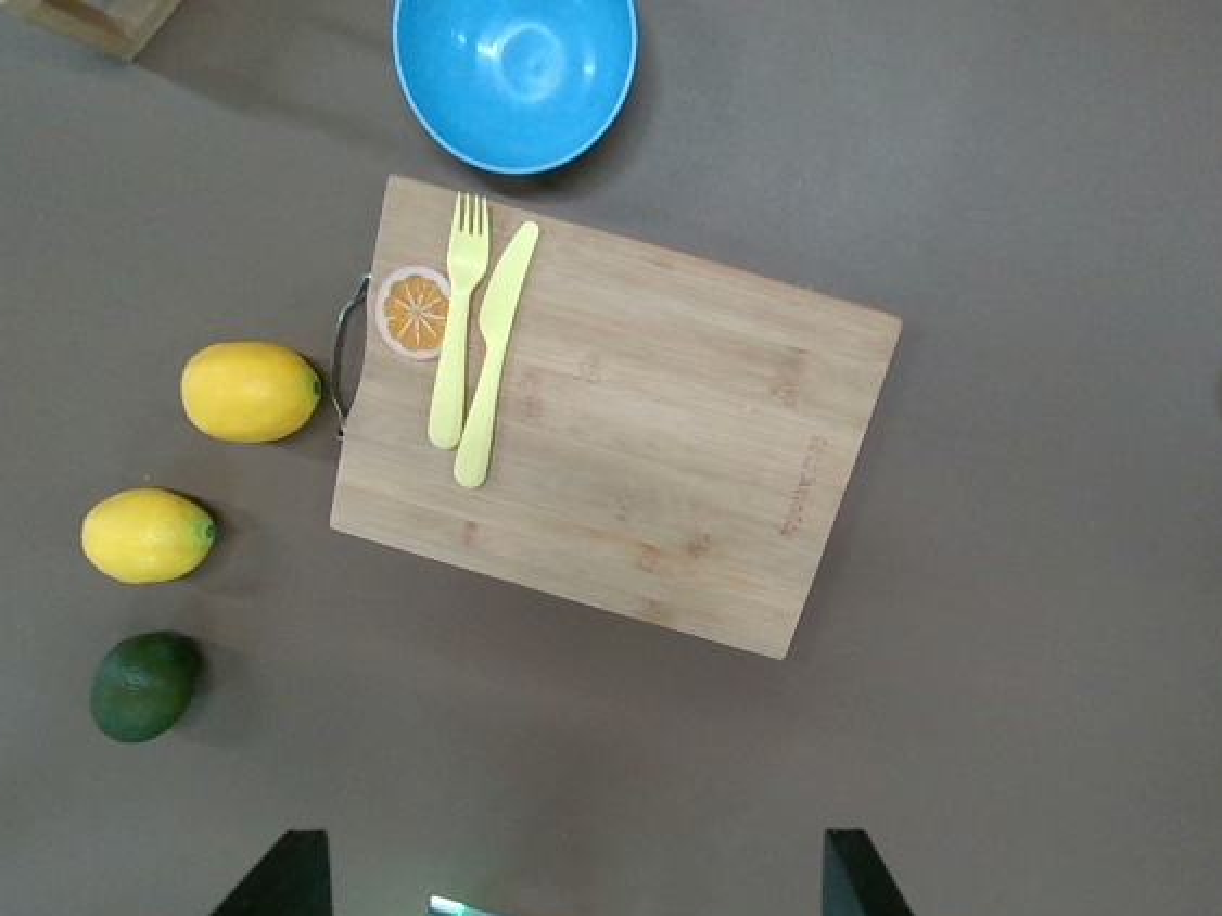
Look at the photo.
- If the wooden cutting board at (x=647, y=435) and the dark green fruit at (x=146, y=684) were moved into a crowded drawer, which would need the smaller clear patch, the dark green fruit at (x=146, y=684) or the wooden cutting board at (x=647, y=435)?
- The dark green fruit
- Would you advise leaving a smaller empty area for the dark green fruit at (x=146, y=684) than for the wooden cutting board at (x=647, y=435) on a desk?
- Yes
